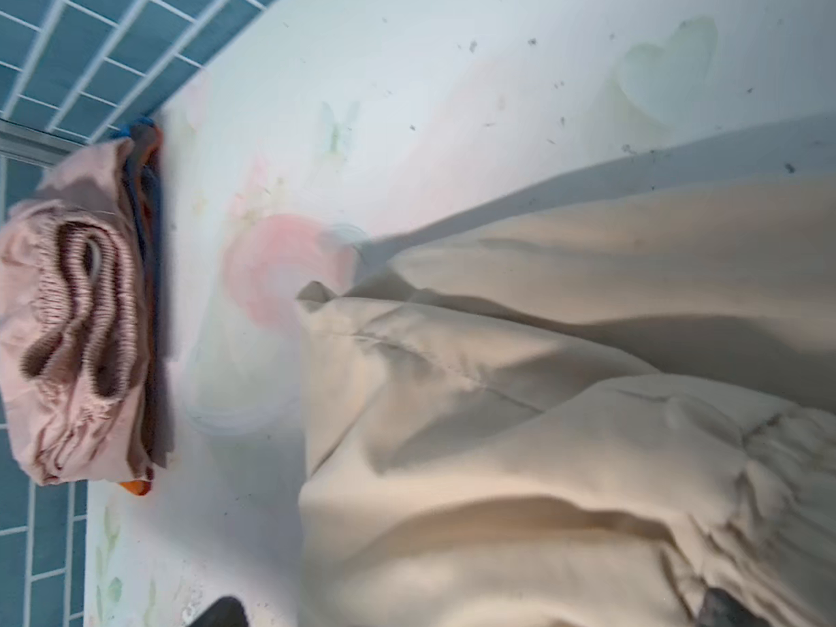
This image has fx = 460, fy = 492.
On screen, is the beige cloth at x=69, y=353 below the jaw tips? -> Nope.
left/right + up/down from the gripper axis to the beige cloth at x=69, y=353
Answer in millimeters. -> It's 332mm left and 90mm down.
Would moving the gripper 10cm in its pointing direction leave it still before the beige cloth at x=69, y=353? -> yep
